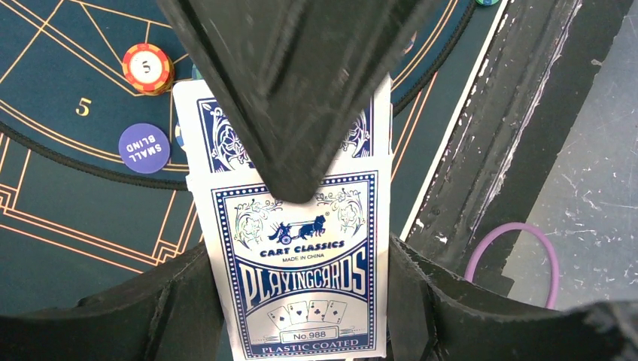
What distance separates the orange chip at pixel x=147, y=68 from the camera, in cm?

27.9 cm

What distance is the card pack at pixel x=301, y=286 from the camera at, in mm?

118 mm

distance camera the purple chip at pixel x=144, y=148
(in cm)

30.4 cm

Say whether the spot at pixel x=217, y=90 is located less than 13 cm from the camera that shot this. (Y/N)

Y

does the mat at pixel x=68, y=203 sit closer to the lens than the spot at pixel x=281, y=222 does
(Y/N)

N

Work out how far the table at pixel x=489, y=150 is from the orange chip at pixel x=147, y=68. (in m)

0.333 m

